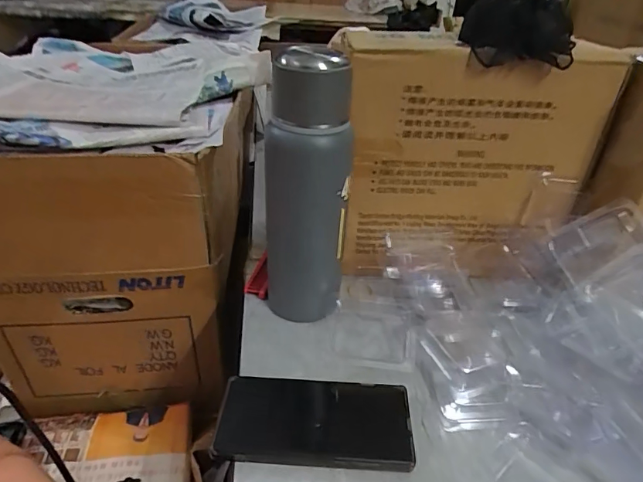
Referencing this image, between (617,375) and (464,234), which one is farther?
(464,234)

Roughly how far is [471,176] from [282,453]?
1.131 feet

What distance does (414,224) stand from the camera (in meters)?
0.53

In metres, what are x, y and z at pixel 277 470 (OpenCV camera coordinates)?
(-0.035, 0.183, 0.353)

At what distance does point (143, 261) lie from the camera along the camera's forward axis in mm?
567

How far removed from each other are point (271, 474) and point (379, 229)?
11.45 inches

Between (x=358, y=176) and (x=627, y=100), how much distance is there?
287 millimetres

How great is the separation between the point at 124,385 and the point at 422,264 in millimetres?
503

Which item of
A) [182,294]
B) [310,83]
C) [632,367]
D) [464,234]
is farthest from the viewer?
[182,294]

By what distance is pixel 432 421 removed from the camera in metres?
0.39

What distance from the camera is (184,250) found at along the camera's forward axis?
1.862ft

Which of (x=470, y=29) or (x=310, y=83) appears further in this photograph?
(x=470, y=29)

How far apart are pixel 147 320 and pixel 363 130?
0.41 metres

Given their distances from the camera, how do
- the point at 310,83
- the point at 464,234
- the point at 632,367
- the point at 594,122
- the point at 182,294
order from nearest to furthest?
the point at 310,83, the point at 632,367, the point at 594,122, the point at 464,234, the point at 182,294

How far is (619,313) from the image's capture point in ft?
1.49

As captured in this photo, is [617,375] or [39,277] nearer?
[617,375]

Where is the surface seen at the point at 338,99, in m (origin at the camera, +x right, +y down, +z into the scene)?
(0.014, -0.124, 0.385)

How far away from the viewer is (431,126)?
46.6 cm

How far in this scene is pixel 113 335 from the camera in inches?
24.90

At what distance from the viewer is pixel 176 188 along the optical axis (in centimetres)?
51.9

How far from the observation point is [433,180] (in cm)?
49.8

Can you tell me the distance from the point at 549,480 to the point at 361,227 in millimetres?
305

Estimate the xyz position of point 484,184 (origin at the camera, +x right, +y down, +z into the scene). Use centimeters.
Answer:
(18.5, -6.4, 50.2)
